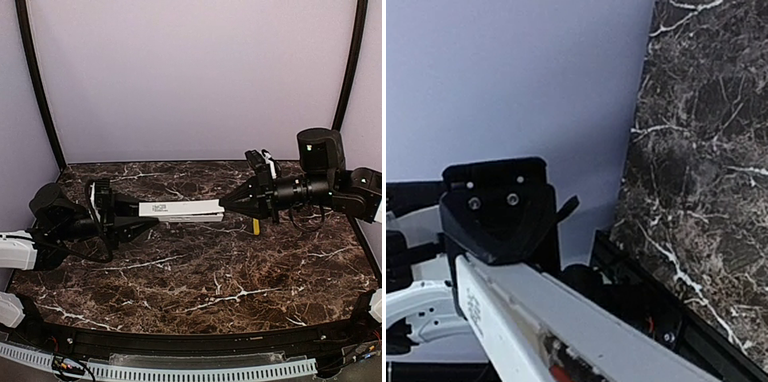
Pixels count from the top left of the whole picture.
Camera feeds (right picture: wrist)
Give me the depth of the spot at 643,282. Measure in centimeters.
about 63.8 centimetres
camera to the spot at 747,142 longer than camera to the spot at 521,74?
no
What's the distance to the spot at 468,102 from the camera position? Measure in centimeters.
about 67.7 centimetres
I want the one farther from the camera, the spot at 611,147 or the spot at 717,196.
the spot at 611,147
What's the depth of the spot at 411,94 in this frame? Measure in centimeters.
about 64.5 centimetres
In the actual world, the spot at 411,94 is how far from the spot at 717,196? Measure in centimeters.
about 45.8 centimetres
